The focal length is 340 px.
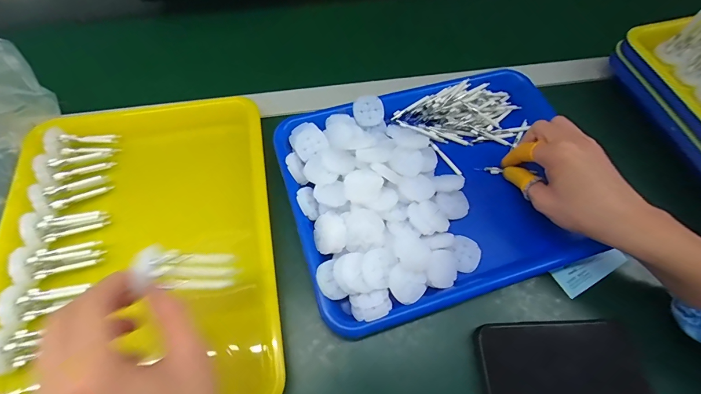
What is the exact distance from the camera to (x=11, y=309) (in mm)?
286

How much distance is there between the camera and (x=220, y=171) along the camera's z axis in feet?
1.25

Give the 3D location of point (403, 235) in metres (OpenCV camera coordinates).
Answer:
(0.050, 0.037, 0.327)

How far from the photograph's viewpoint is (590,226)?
0.30m

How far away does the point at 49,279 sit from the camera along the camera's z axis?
314mm

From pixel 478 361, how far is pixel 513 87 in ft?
1.06

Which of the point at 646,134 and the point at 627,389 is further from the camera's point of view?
the point at 646,134

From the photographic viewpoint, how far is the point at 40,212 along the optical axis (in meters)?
0.33

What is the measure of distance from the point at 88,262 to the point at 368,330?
0.887 ft

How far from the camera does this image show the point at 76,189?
354 mm

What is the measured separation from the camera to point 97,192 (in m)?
0.36

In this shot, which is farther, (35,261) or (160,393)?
(35,261)

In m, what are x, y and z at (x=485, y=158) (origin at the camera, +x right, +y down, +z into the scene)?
(0.157, -0.045, 0.399)

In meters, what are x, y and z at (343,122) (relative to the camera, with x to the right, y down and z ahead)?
(-0.008, -0.084, 0.387)

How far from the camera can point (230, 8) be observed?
86.3 centimetres

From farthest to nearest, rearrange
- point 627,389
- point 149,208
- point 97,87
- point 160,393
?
point 97,87
point 149,208
point 627,389
point 160,393

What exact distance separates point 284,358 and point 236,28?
86.6 cm

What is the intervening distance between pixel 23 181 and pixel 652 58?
2.228ft

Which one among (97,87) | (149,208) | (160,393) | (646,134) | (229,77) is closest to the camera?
(160,393)

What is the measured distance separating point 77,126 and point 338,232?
322 mm

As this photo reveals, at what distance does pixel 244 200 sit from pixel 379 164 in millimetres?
145

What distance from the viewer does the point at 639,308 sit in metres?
0.33

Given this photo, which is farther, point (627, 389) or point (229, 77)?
point (229, 77)
